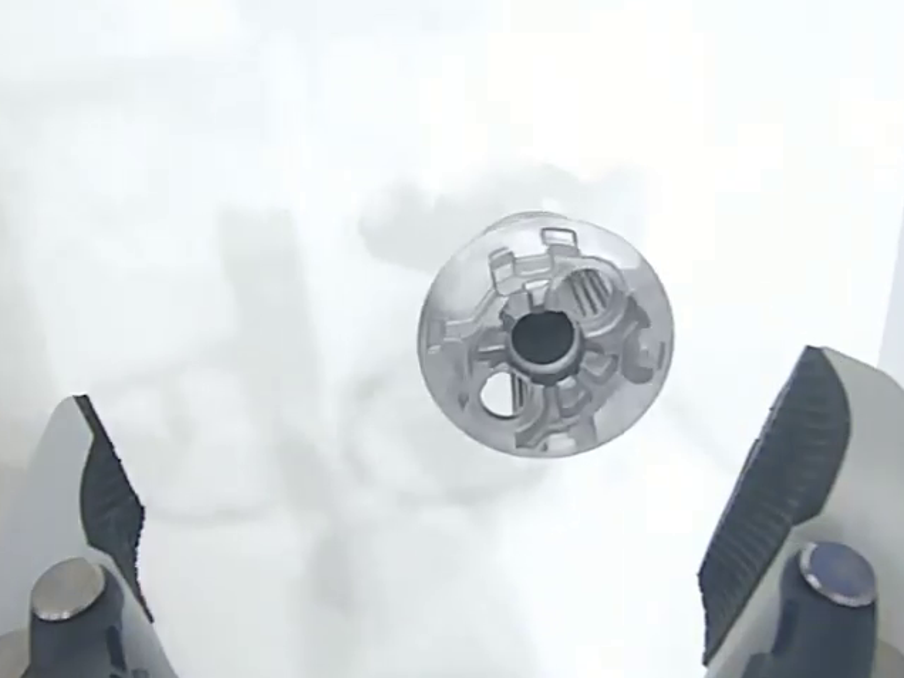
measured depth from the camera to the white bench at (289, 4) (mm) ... 185
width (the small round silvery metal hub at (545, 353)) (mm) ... 55
